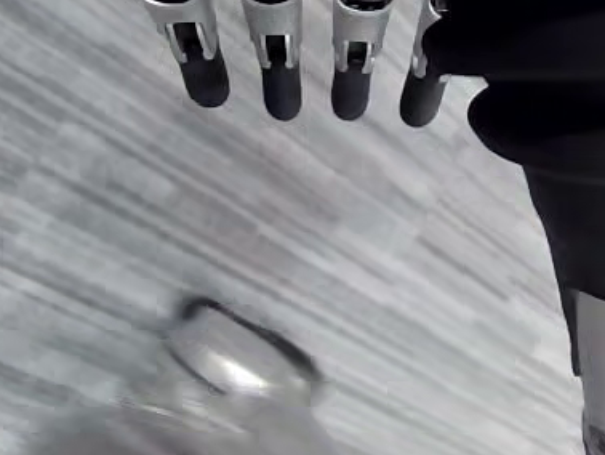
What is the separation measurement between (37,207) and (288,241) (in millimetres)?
276

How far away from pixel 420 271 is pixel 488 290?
138 millimetres

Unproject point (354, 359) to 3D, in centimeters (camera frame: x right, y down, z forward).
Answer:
(7.1, 17.8, 64.8)

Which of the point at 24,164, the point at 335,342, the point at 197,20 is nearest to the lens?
the point at 197,20

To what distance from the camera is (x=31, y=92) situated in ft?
1.627

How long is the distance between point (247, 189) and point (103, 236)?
166 millimetres

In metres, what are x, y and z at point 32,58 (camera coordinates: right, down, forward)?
(-0.272, -0.171, 0.493)

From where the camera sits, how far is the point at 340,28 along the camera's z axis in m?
0.150

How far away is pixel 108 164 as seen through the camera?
525mm

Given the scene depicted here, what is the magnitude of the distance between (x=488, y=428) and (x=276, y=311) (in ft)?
1.387

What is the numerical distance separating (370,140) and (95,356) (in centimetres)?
42.7

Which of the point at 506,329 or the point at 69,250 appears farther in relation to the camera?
the point at 506,329

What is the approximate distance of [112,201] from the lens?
0.529 metres

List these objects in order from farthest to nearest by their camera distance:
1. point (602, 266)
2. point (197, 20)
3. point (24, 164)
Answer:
point (24, 164) > point (197, 20) > point (602, 266)

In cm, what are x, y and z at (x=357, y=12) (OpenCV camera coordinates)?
(1.6, -6.3, 13.8)

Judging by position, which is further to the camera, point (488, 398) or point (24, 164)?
point (488, 398)

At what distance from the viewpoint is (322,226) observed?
0.619m

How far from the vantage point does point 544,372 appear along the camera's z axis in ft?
2.626

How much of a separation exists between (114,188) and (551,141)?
1.722 ft

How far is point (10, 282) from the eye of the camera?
0.517 meters

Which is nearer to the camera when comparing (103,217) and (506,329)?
(103,217)

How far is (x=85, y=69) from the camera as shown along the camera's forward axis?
1.673 ft

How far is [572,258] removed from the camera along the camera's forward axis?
7.9cm
